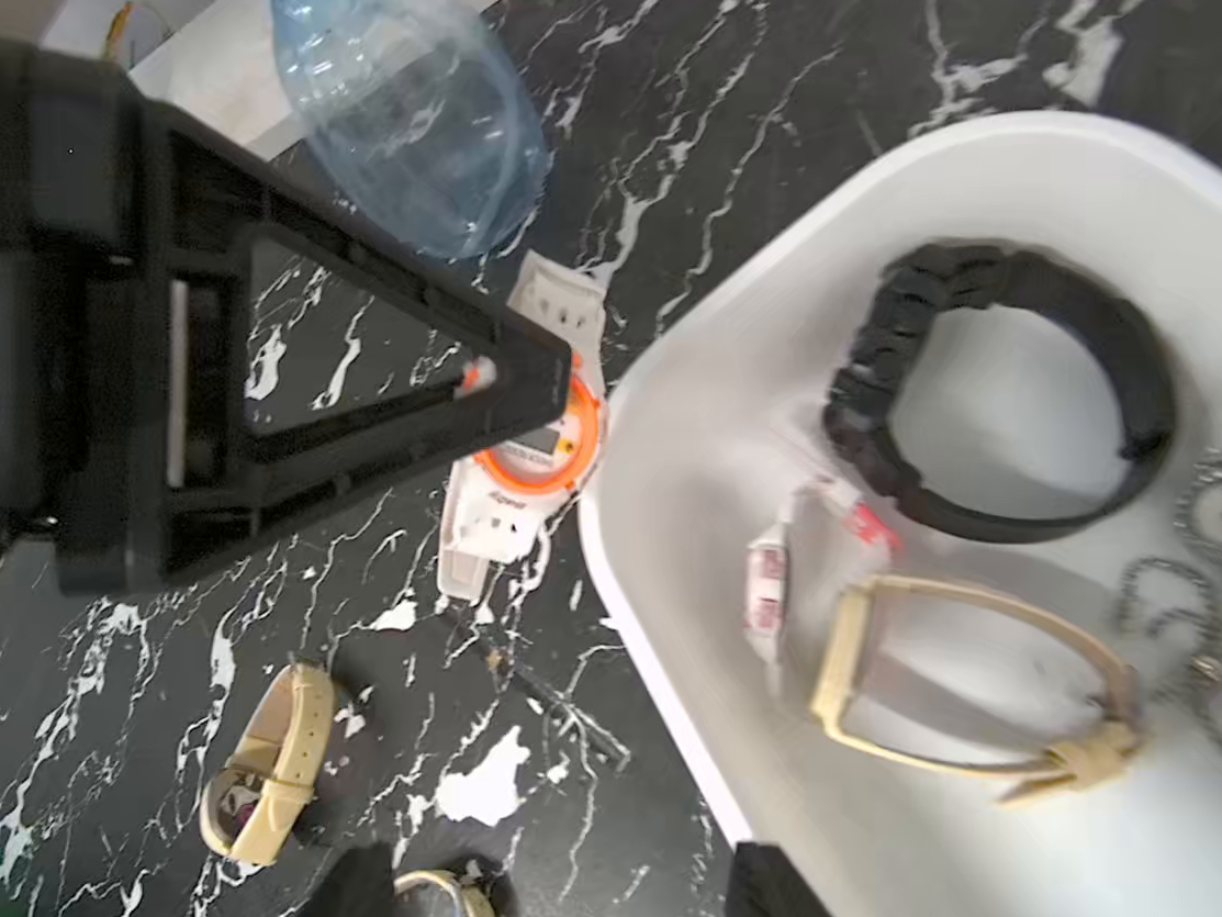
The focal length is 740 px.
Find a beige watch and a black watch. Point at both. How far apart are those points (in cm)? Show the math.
Beige watch: at (260, 790), depth ≈ 28.7 cm
Black watch: at (949, 277), depth ≈ 20.3 cm
Difference in the image plane ≈ 27.9 cm
Depth difference = 28.7 - 20.3 = 8.4 cm
Straight-line distance = √(difference in the image plane² + depth difference²) = √(27.9² + 8.4²) = 29.1 cm
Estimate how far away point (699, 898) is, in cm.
22.3
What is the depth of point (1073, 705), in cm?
19.6
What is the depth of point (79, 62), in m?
0.080
